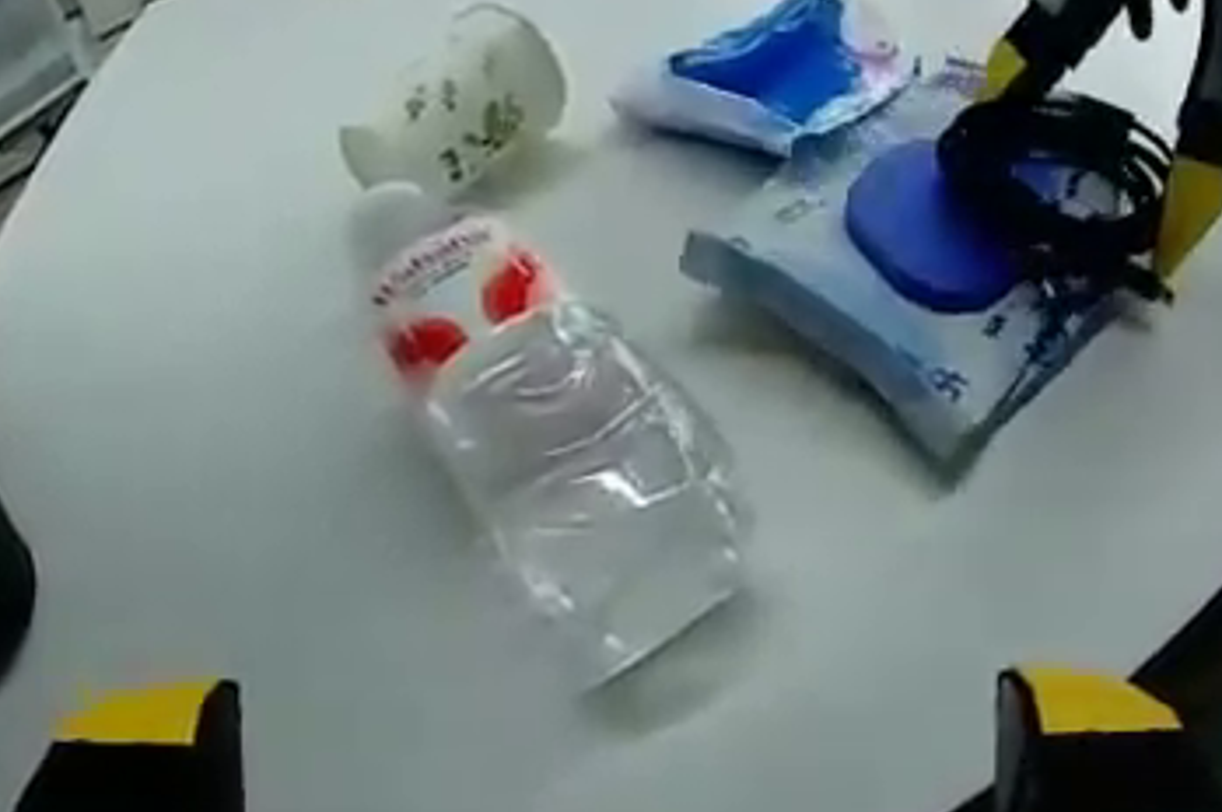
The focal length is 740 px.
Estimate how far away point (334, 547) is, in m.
0.197
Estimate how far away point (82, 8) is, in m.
2.206
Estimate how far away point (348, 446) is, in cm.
22.3
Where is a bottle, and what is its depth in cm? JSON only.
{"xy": [589, 470], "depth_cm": 16.0}
